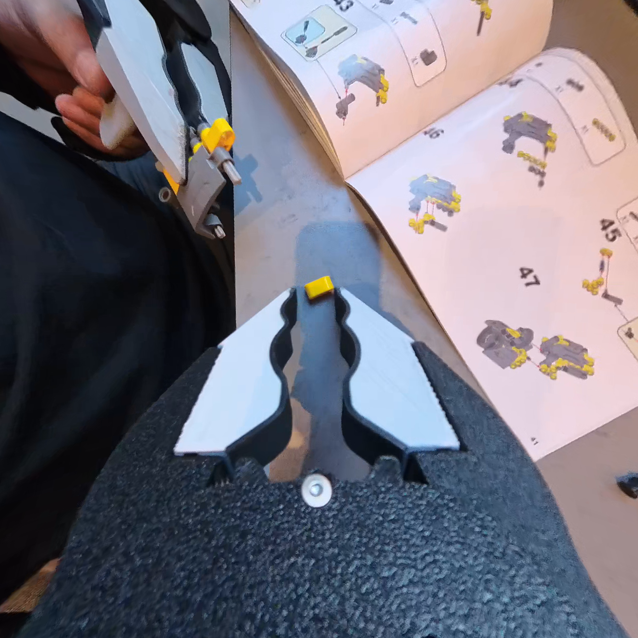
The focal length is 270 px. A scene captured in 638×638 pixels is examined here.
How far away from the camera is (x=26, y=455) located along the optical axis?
13.8cm

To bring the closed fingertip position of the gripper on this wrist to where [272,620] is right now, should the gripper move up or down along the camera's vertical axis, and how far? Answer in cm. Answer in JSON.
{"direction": "down", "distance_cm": 5.6}

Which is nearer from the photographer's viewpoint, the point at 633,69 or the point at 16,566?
the point at 633,69

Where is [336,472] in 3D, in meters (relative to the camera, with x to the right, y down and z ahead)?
(0.010, 0.085, 0.148)

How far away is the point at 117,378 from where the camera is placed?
0.560ft

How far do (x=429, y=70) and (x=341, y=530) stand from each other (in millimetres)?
190

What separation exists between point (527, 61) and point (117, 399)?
1.021ft

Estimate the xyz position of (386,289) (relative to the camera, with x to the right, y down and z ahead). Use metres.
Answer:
(0.038, -0.017, 0.151)

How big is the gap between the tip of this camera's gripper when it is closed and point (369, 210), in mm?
57

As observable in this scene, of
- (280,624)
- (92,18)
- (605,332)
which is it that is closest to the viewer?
(280,624)

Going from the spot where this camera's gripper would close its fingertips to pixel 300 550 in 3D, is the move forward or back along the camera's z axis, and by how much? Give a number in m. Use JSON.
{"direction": "back", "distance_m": 0.109}

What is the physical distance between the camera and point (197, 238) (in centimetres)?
26.8

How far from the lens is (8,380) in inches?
5.07

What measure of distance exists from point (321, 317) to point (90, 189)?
0.18m

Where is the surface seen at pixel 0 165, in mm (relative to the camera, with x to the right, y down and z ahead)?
(-172, -83, 144)

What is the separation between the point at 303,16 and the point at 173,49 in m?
0.07

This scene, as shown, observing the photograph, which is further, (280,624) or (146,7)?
(146,7)

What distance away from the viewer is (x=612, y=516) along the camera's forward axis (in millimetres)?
132

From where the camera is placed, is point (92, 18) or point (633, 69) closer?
point (92, 18)

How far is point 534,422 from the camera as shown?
5.42 inches

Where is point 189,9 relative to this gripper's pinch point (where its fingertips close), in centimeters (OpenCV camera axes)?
(-8.1, -17.9, 1.4)

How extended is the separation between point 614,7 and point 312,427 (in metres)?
0.28

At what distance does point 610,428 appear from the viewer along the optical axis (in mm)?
134

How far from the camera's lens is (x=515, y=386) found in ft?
0.46

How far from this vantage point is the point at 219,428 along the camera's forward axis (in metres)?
0.07

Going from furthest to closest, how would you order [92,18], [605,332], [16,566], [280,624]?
[16,566] > [605,332] > [92,18] > [280,624]

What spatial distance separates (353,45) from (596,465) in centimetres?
24.0
